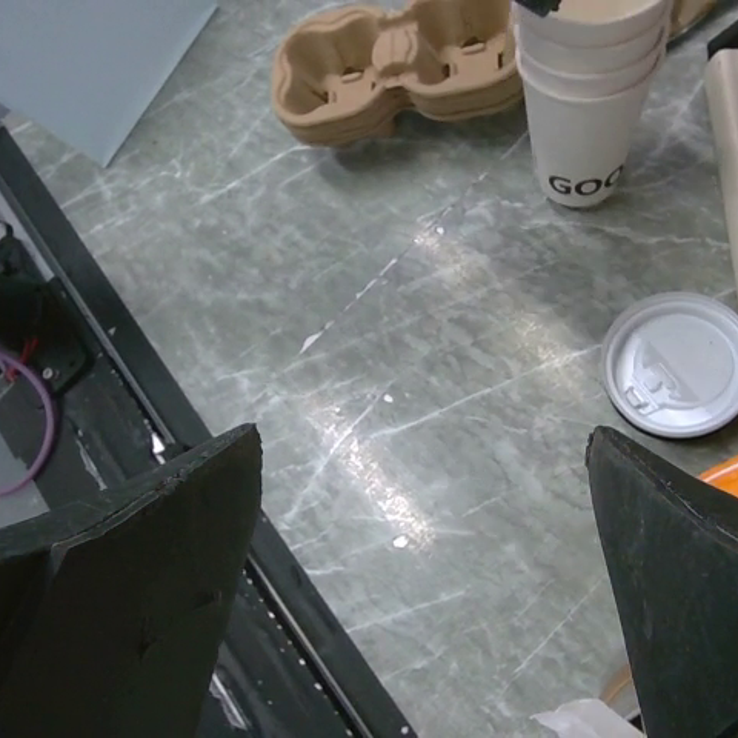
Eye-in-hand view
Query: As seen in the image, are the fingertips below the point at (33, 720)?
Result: no
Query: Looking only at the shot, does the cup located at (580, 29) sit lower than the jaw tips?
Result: no
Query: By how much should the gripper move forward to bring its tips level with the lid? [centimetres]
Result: 17.3 cm
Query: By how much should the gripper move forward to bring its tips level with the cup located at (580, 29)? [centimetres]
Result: 23.9 cm
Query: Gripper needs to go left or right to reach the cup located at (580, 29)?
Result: right
